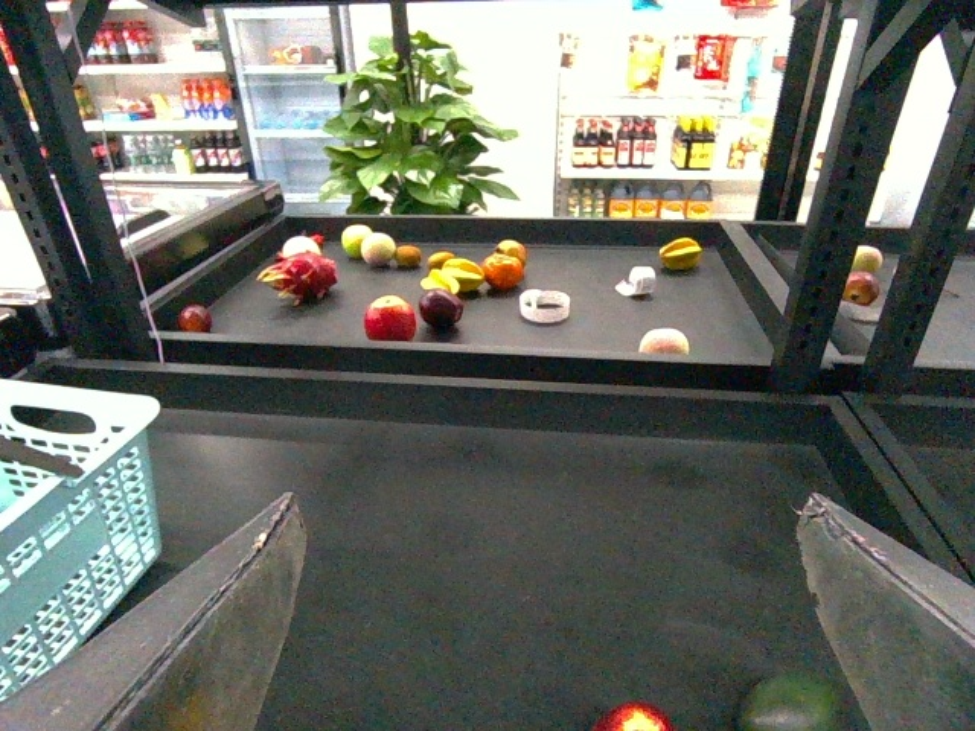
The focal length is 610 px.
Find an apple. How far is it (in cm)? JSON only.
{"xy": [390, 319], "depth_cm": 107.3}
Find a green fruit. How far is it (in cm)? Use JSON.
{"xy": [783, 693], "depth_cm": 49.1}
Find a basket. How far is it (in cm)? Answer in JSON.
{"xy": [79, 539], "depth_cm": 53.9}
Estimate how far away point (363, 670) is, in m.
0.565
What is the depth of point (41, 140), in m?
0.839
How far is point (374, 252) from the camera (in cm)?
142.8
